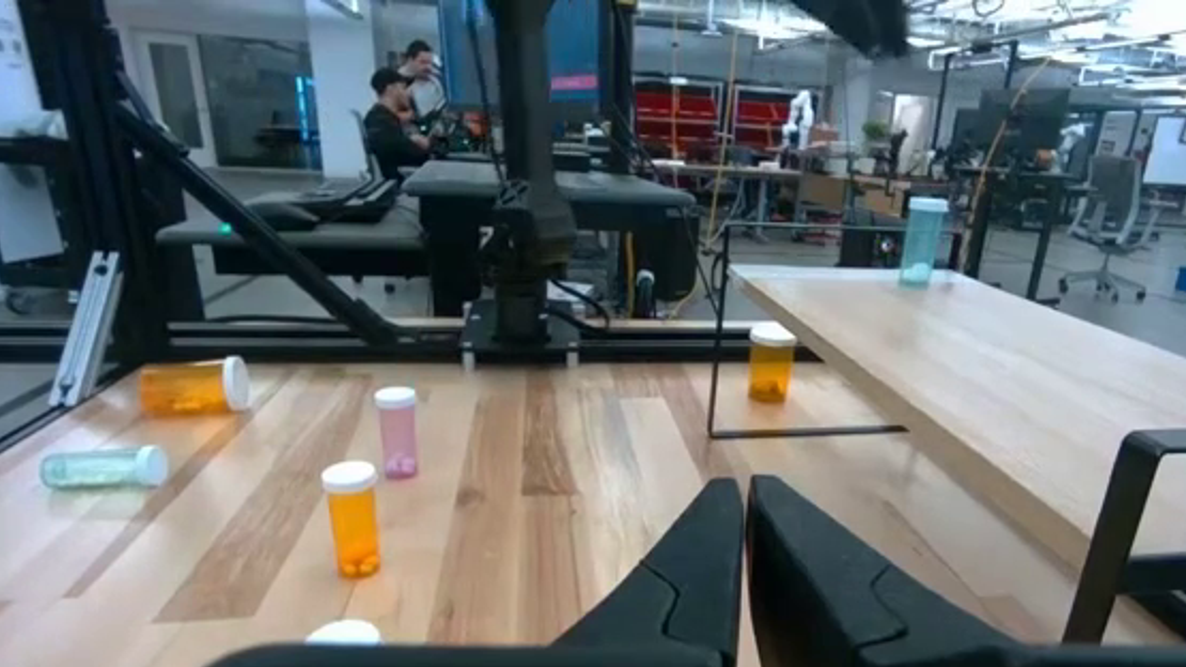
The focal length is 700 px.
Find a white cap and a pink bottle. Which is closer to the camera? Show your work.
White cap: at (351, 477), depth ≈ 36.6 cm
Pink bottle: at (394, 396), depth ≈ 47.2 cm
Comparison: 36.6 < 47.2
Closer: white cap
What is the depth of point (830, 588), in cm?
6.8
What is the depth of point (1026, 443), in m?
0.250
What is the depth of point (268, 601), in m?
0.360
